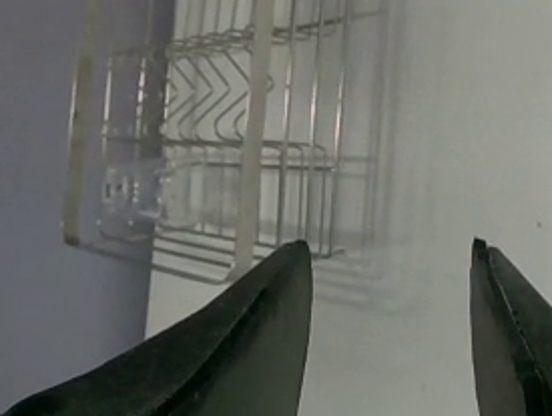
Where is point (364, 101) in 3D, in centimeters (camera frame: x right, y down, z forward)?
(6.6, -7.9, 58.2)

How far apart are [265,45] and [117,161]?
1.205ft

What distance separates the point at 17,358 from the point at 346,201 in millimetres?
414

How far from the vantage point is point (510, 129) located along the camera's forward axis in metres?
0.46

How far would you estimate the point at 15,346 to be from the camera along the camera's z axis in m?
0.83

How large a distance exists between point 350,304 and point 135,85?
396 millimetres

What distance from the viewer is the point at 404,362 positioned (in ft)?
1.75

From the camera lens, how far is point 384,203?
0.56 meters

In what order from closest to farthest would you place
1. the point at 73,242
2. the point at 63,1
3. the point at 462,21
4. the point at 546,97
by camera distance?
1. the point at 546,97
2. the point at 462,21
3. the point at 73,242
4. the point at 63,1

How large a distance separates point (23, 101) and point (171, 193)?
0.18 meters

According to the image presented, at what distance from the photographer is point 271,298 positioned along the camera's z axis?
11.8 cm

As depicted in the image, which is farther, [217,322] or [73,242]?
[73,242]

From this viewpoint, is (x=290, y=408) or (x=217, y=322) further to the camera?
(x=290, y=408)

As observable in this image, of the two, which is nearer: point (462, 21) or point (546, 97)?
point (546, 97)

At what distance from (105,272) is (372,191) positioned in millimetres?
397

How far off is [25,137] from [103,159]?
7.7cm

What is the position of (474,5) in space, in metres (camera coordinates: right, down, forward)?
(0.128, -0.132, 0.492)

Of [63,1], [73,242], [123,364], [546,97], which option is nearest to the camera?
[123,364]

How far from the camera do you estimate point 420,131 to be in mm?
529

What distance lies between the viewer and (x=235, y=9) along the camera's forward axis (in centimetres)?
73.8

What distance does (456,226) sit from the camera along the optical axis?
0.50 metres

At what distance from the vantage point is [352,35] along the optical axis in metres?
0.60

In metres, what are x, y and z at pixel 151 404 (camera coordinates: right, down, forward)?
(-0.012, 0.019, 0.080)
